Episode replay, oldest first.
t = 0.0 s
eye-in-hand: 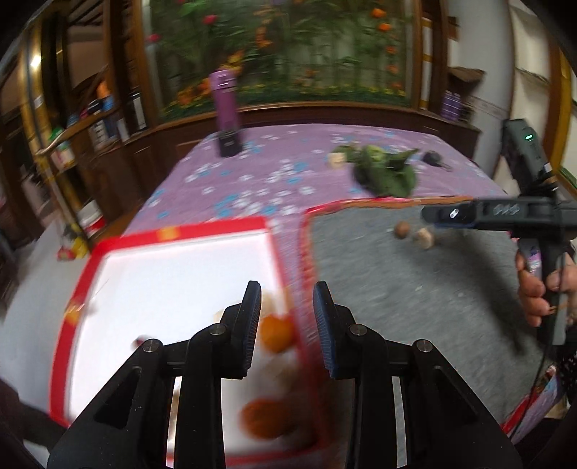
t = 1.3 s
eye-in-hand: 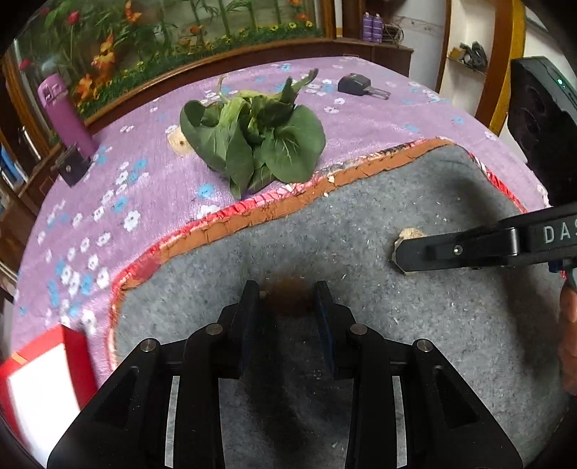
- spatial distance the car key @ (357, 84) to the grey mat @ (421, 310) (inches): 13
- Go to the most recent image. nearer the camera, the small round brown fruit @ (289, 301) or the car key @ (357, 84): small round brown fruit
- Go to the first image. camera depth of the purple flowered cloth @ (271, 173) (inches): 17
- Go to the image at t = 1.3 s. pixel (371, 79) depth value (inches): 13
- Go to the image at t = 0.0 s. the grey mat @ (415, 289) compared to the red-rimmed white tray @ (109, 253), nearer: grey mat
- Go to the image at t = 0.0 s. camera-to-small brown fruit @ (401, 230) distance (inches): 10
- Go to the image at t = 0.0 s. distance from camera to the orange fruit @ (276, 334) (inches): 6
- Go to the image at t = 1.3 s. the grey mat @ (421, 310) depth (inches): 4
